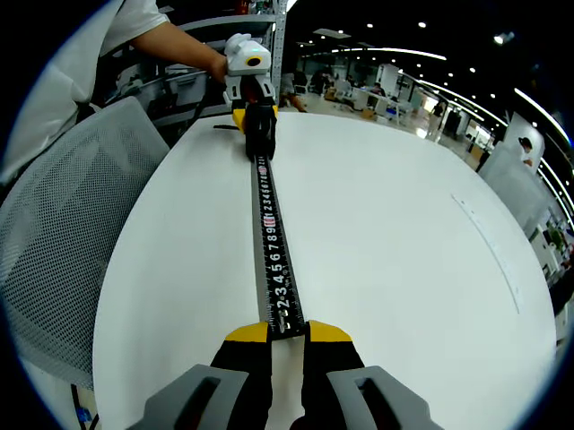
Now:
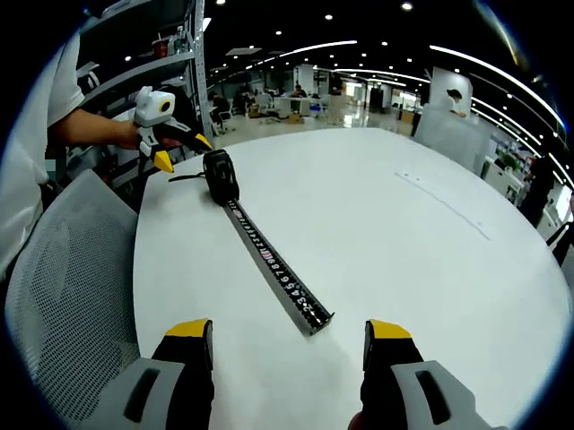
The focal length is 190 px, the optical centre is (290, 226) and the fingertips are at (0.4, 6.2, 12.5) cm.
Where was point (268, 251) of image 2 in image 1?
[274, 217]
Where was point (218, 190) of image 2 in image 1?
[252, 143]
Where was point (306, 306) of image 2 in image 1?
[282, 301]
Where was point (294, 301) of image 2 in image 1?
[270, 289]
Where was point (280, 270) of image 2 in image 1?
[274, 245]
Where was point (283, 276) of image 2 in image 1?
[275, 253]
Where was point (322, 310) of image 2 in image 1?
[299, 315]
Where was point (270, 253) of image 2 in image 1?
[274, 221]
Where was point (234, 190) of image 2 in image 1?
[269, 147]
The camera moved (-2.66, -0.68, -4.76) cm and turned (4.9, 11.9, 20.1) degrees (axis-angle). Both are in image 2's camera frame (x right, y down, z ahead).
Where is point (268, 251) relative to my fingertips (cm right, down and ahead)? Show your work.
Same point in image 1: (274, 217)
Lens distortion: small
Corrected for the turn = (274, 217) rotated by (-4.9, -11.9, -20.1) degrees = (234, 246)
Shift in x = 234 - 268 = -34 px
Pixels from centre = 234 - 290 = -56 px
Depth = (focal length · move right - pixels from centre · move ahead) / shift = (190 · (-2.66) - (-56) · (-4.76)) / (-34) = (-505.4 - 266.56) / (-34) = -771.96 / (-34) = 22.7 cm
Right of the camera = (x - centre x) · depth / focal length = (268 - 290) · 22.7 / 190 = -2.6 cm
Down from the camera = (y - centre y) · depth / focal length = (251 - 226) · 22.7 / 190 = 3.0 cm
Offset = (right, down, depth) - fingertips = (-2.6, 3.0, 22.7) - (0.4, 6.2, 12.5) = (-3.0, -3.2, 10.2) cm
Would the fingertips close on that exact spot? no
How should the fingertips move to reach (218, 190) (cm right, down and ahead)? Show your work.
Same point in image 1: (252, 143)
Lens distortion: small
Corrected for the turn = (252, 143) rotated by (-4.9, -11.9, -20.1) degrees = (186, 181)
Shift in x = 186 - 218 = -32 px
Pixels from centre = 186 - 290 = -104 px
Depth = (focal length · move right - pixels from centre · move ahead) / shift = (190 · (-2.66) - (-104) · (-4.76)) / (-32) = (-505.4 - 495.04) / (-32) = -1000.44 / (-32) = 31.3 cm
Right of the camera ≈ -12.6 cm
Down from the camera ≈ -6.4 cm
Offset = (right, down, depth) - fingertips = (-12.6, -6.4, 31.3) - (0.4, 6.2, 12.5) = (-13.0, -12.6, 18.8) cm
Would the fingertips close on that exact spot? no
